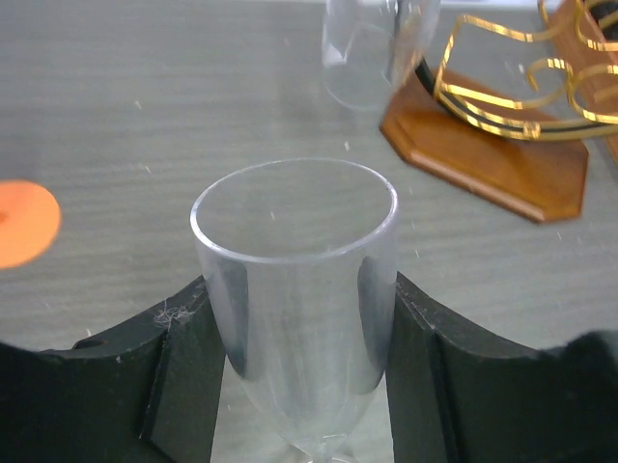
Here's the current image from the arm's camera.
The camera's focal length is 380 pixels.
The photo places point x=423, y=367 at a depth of 9 cm.
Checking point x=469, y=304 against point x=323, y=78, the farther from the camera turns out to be point x=323, y=78.
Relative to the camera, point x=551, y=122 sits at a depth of 36 cm.
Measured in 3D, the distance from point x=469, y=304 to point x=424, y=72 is 22 cm.
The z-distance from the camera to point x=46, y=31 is 37 cm.
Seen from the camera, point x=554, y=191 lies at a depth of 37 cm.
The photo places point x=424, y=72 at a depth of 35 cm.
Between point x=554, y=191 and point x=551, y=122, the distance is 7 cm.
